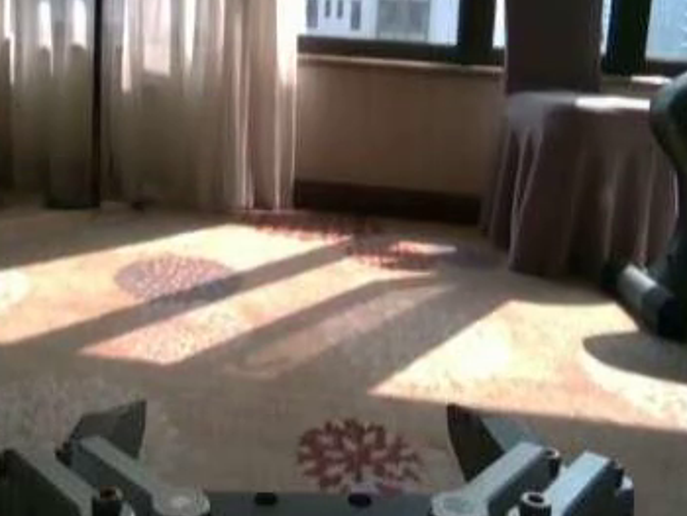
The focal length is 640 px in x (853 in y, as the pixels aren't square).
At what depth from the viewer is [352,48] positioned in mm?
2640

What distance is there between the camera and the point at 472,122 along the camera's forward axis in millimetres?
2591

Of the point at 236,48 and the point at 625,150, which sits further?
the point at 236,48

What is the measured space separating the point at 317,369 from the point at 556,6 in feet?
5.11

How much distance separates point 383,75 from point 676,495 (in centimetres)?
174.9

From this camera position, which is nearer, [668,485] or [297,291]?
[668,485]

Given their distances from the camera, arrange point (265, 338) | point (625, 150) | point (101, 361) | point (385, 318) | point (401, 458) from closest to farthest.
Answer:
point (401, 458)
point (101, 361)
point (265, 338)
point (385, 318)
point (625, 150)

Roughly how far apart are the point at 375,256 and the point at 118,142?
1.15 meters

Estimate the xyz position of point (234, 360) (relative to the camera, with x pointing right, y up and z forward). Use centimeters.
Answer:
(-23.7, -16.3, 136.1)

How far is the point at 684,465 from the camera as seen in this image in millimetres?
1172

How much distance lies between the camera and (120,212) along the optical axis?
233.7 centimetres

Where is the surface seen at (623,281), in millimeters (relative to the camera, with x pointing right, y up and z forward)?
(782, -46, 1921)

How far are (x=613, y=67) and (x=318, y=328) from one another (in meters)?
1.65

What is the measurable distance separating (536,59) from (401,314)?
1095 millimetres

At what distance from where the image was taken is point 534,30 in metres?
2.37

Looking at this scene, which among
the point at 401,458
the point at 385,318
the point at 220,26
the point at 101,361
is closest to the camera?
the point at 401,458

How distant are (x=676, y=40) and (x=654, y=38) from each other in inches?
2.99

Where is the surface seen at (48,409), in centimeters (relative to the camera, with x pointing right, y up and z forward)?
(-53.4, -20.5, 110.6)

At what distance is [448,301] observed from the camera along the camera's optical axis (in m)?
1.80

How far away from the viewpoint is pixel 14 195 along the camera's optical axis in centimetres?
245.3

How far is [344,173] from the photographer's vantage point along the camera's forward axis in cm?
264.8

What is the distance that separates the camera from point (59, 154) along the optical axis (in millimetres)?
2549
